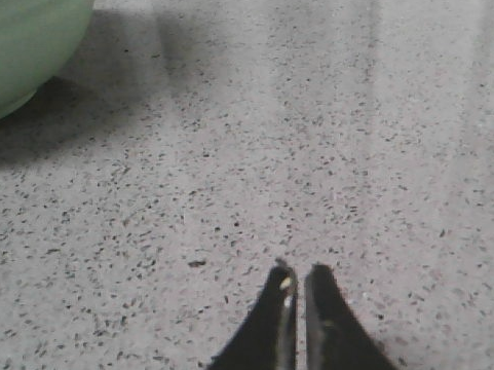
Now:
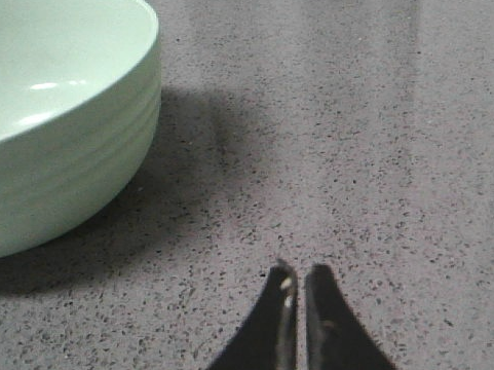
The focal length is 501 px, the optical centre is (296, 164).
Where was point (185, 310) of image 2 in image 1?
[117, 186]
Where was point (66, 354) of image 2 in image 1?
out of view
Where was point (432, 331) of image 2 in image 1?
[386, 195]
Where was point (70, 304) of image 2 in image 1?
out of view
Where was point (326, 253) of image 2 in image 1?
[275, 136]
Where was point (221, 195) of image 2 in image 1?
[164, 93]
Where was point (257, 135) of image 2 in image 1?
[207, 45]
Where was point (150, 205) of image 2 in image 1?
[86, 101]
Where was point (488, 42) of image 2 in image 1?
out of view
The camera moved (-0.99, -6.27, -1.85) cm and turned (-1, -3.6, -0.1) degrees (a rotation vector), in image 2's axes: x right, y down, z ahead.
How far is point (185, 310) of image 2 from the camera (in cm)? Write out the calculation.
Match in image 1: (117, 186)
Lens distortion: small
Corrected for the turn = (117, 186) rotated by (1, 3.6, 0.1) degrees = (152, 177)
Disparity in y = 177 - 310 = -133 px
Pixels from centre = 177 - 164 = 13 px
Depth = (focal length * move down - pixels from centre * move ahead) / disparity = (501 * (-6.27) - 13 * (-1.85)) / (-133) = (-3141.27 - (-24.05)) / (-133) = -3117.22 / (-133) = 23.4 cm
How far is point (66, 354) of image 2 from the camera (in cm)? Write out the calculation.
Match in image 1: out of view, so can't triangulate
Depth: about 22.2 cm
